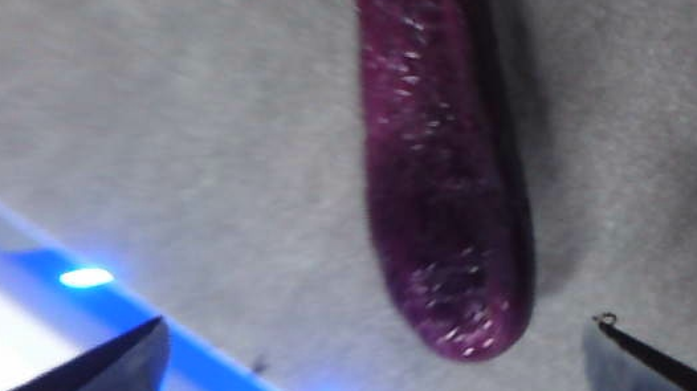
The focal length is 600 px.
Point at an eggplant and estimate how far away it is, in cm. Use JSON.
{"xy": [439, 153], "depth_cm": 15.3}
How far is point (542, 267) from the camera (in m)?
0.187
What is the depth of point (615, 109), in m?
0.176
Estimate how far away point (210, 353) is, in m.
0.220
